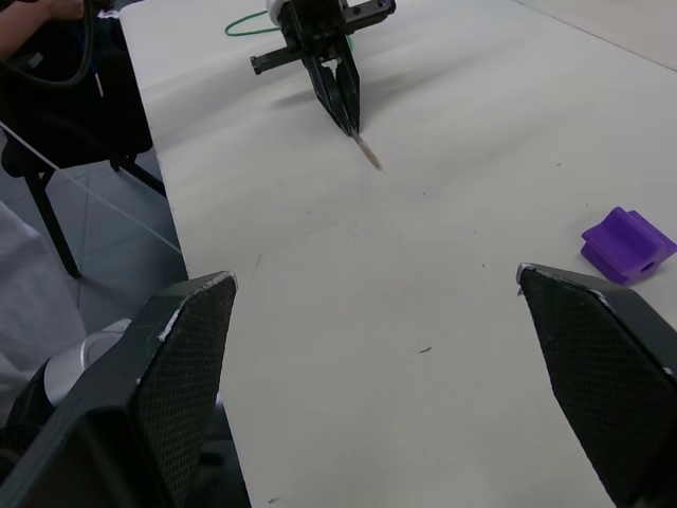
The image puts the spot at [384, 275] at a depth of 24.2 centimeters.
Of the spot at [506, 149] and the spot at [433, 410], the one nearer the lens is the spot at [433, 410].
Of the spot at [566, 361] and the spot at [657, 56], nearest the camera position is the spot at [566, 361].
Relative to the camera, the spot at [363, 170] sits at a depth of 30.5 centimeters.
The range from the camera to the spot at [382, 198] is 28.4 centimeters.
